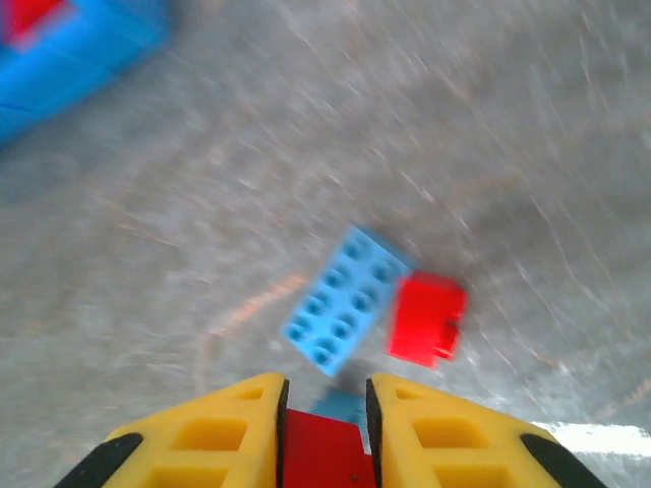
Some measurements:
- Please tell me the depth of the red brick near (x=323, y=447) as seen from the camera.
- It's roughly 8.5 centimeters from the lens.
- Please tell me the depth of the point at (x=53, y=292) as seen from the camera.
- It's roughly 29.1 centimeters from the lens.
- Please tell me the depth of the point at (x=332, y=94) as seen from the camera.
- It's roughly 19.8 centimeters from the lens.
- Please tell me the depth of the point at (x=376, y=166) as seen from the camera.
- It's roughly 19.0 centimeters from the lens.
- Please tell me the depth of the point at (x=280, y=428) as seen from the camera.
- It's roughly 7.3 centimeters from the lens.
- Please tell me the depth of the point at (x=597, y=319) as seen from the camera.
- It's roughly 15.6 centimeters from the lens.
